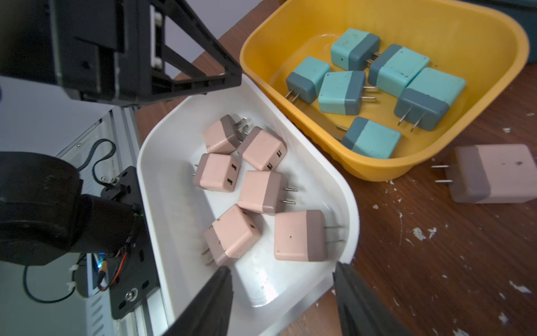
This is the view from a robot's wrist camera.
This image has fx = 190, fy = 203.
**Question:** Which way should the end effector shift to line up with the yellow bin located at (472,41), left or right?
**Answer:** right

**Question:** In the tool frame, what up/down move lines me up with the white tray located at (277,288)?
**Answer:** down 0.09 metres

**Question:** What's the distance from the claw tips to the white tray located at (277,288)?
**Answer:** ~0.11 metres

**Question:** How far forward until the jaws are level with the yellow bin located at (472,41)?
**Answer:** ~0.13 metres

